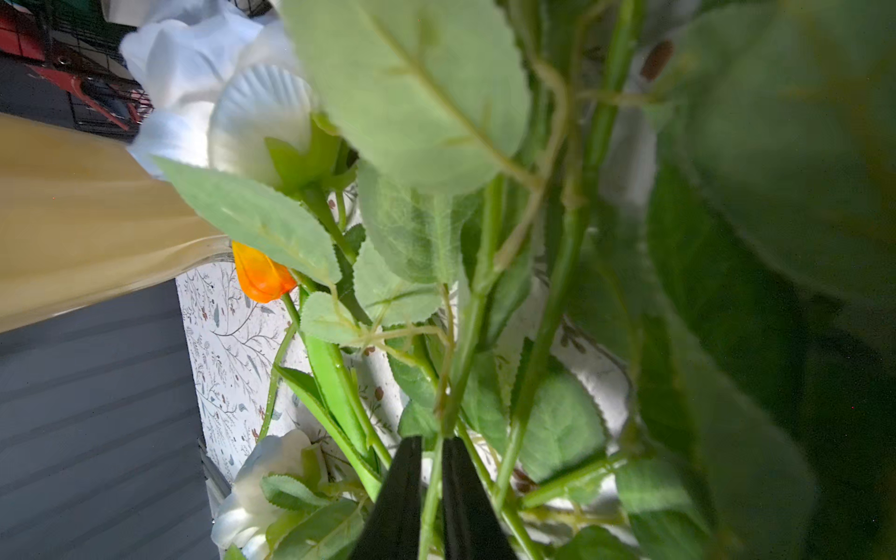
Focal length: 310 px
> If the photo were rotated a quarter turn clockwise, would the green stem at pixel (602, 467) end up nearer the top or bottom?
Bottom
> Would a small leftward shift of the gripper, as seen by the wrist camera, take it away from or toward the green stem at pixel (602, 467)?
Away from
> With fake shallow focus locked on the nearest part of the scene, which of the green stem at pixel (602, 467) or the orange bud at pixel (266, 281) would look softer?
The orange bud
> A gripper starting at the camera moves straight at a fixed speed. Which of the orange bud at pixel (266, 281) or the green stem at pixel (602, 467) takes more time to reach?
The orange bud
